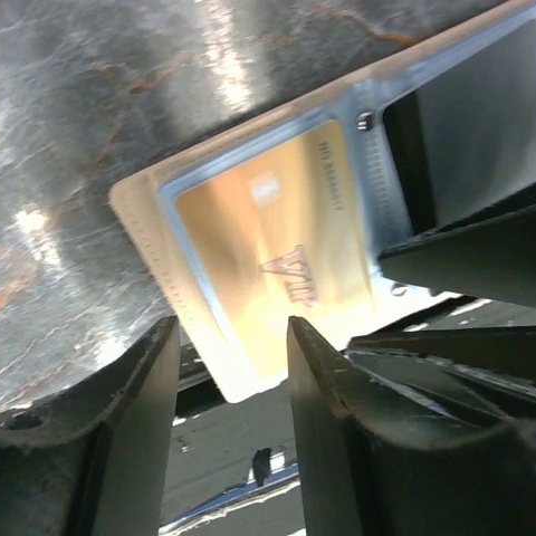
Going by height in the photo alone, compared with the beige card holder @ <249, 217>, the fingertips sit lower.
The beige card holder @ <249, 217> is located 37 mm from the end effector's fingertips.
